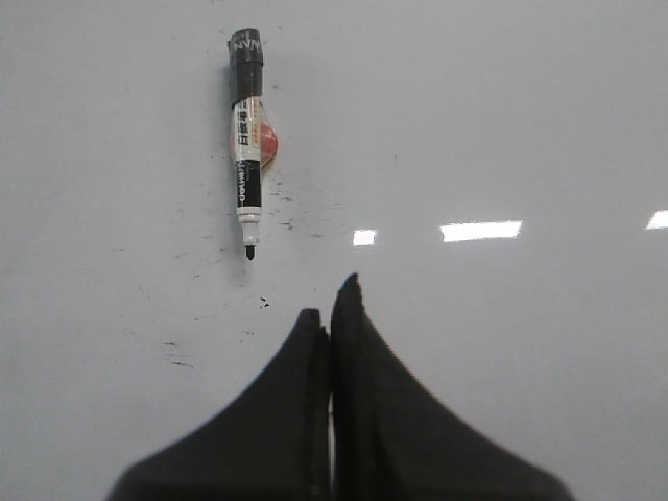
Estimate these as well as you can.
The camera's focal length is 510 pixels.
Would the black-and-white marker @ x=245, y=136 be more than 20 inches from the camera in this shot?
nope
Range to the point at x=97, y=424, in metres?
0.31 metres
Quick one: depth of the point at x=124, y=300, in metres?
0.32 metres
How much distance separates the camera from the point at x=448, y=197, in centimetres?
33 centimetres
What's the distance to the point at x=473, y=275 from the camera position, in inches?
13 inches
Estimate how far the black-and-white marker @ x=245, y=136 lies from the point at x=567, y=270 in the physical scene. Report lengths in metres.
0.22 metres
